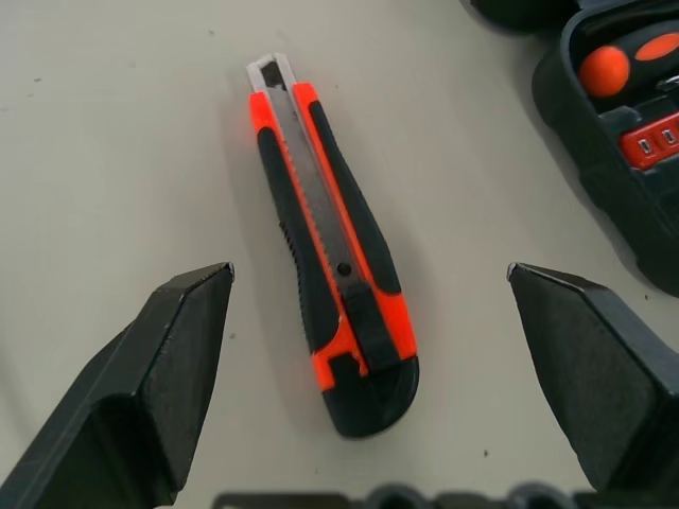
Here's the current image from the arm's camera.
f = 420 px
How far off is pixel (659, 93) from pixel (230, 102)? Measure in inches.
It comes to 7.6 in.
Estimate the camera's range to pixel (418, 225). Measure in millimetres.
Close to 175 mm.
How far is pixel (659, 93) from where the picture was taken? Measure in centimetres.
Depth: 18.8 cm.
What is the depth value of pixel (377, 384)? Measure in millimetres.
Maybe 143 mm.
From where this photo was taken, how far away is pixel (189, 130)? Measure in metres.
The camera is 0.173 m from pixel (189, 130).
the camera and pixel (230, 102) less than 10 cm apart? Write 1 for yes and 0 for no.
0
